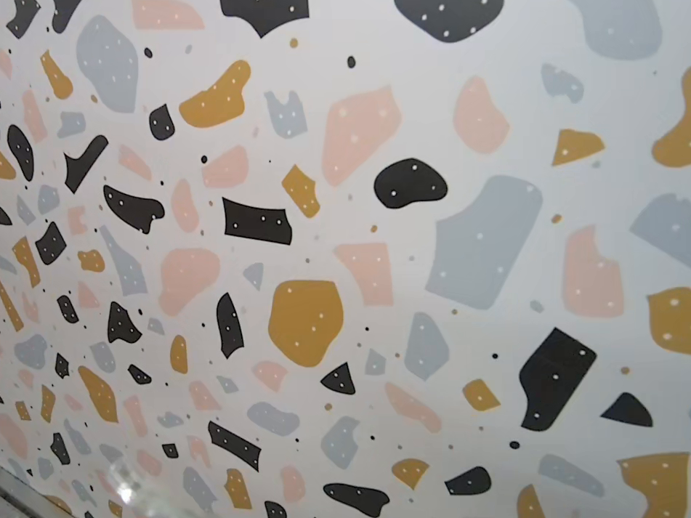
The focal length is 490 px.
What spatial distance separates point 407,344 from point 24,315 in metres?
0.39

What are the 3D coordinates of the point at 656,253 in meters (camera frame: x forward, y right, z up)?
(0.257, 0.138, 0.000)

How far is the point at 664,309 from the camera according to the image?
0.858ft

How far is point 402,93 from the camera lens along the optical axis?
10.89 inches

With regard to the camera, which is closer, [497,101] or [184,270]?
[497,101]

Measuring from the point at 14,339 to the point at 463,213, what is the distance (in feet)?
1.53

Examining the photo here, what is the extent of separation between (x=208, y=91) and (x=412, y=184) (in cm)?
14.1

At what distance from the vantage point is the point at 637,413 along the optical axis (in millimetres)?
277

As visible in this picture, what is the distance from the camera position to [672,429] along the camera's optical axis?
273mm

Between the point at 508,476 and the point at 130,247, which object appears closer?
the point at 508,476

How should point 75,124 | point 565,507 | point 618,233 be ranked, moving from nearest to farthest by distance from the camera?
point 618,233
point 565,507
point 75,124

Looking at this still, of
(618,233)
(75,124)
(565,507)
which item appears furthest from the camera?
(75,124)

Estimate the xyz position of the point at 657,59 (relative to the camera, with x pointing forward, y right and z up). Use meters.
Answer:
(0.240, 0.124, 0.074)

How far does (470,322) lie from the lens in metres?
0.29

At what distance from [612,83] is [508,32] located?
0.05 m

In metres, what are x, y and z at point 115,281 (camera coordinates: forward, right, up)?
(0.388, -0.196, -0.018)

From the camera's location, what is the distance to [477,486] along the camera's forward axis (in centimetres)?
32.0

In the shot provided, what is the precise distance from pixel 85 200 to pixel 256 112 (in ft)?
0.57

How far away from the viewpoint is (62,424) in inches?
18.75

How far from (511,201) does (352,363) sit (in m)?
0.13

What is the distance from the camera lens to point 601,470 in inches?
11.42

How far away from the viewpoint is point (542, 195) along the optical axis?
0.876 feet

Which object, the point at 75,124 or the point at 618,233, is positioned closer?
the point at 618,233
